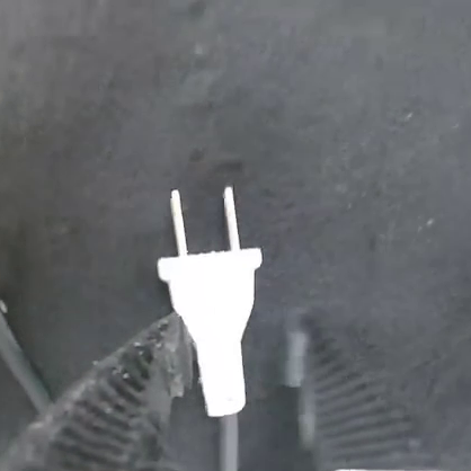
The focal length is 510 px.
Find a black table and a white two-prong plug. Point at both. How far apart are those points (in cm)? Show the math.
Black table: pixel (423, 135), depth ≈ 12.5 cm
White two-prong plug: pixel (211, 295), depth ≈ 11.7 cm
Gap across the image ≈ 6.4 cm
Depth gap = 12.5 - 11.7 = 0.8 cm
Distance = √(gap across the image² + depth gap²) = √(6.4² + 0.8²) = 6.4 cm
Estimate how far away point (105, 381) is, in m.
0.100
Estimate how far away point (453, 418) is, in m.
0.141
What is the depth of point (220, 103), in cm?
12.1
